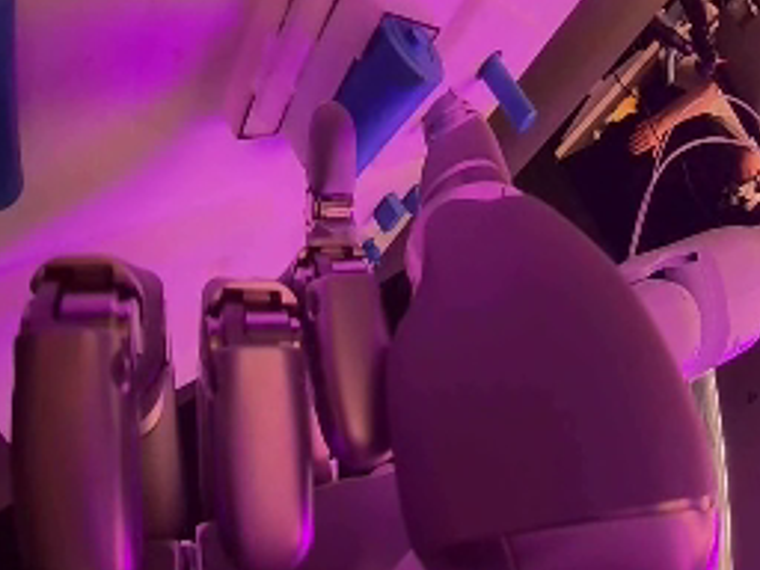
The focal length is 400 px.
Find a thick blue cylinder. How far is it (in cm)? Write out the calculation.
Position in the image: (402, 63)
Endpoints: (354, 68), (408, 115)
Span in the image = √((408 − 354)² + (115 − 68)²) = 72 px
Physical span ≈ 2.4 cm
Distance from the camera = focal length × physical span / span in the image = 400 × 2.4 / 72 = 13.3 cm
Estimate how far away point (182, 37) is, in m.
0.103
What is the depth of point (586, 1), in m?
0.316
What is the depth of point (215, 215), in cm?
18.0
